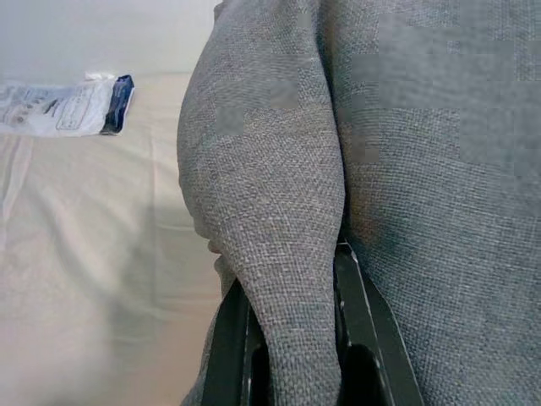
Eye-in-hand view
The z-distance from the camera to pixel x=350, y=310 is 6.8 centimeters.
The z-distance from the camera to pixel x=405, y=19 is 10.4 centimeters.
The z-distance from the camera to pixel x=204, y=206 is 8.2 centimeters.
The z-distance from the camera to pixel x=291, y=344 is 6.2 centimeters.
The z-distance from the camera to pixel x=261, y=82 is 10.3 centimeters.
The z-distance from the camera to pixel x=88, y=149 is 64.0 centimeters.
